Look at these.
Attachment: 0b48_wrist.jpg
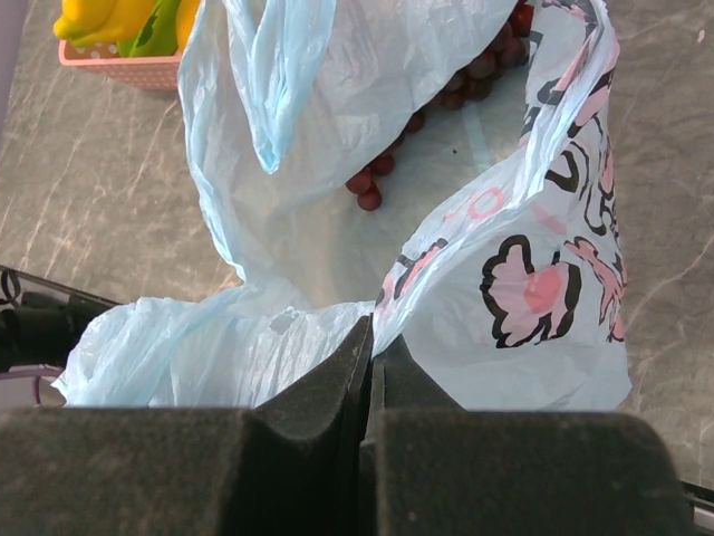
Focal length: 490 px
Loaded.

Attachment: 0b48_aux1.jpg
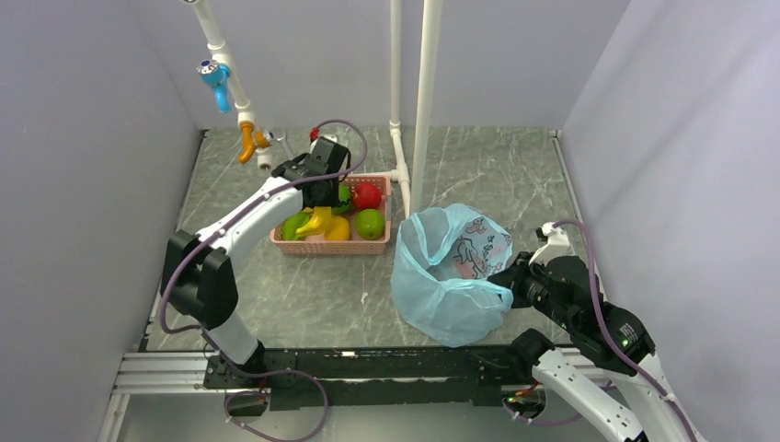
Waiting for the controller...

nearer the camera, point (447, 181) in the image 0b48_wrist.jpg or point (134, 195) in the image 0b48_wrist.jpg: point (447, 181) in the image 0b48_wrist.jpg
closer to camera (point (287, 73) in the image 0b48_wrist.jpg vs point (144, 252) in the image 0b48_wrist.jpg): point (287, 73) in the image 0b48_wrist.jpg
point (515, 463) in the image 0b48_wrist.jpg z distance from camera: 3.0 cm
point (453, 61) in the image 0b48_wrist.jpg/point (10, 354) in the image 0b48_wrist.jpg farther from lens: point (10, 354) in the image 0b48_wrist.jpg
